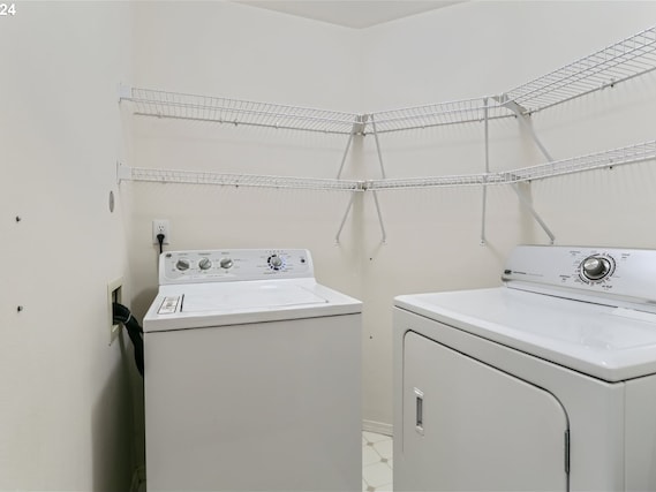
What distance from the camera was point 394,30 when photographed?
224 centimetres

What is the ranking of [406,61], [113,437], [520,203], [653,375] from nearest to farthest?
[653,375], [113,437], [520,203], [406,61]

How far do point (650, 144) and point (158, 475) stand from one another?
1971 mm

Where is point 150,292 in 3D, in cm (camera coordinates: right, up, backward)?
(-97, -25, -196)

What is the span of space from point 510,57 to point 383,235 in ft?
3.89

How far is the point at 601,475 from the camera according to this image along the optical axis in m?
0.68

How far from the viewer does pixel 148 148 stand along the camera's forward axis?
1962 millimetres

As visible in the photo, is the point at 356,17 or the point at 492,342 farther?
the point at 356,17

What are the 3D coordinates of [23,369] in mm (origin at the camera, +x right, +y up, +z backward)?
(-600, -243, -710)

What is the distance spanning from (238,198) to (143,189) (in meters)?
0.50

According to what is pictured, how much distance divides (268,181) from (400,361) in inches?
52.8

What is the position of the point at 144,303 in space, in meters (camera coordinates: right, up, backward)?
(-0.99, -0.31, -1.95)

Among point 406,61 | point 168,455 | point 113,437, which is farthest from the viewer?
point 406,61

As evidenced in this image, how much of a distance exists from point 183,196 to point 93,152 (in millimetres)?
806

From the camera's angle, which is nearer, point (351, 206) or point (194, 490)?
point (194, 490)

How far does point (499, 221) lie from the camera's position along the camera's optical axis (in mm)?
1920

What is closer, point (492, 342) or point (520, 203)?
point (492, 342)

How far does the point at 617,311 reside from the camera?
3.53 ft

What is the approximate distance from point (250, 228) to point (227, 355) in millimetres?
1028

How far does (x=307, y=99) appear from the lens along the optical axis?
2246 millimetres

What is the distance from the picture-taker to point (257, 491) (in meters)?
1.27

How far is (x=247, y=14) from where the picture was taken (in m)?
2.12

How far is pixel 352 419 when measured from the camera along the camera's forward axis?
1.41 m
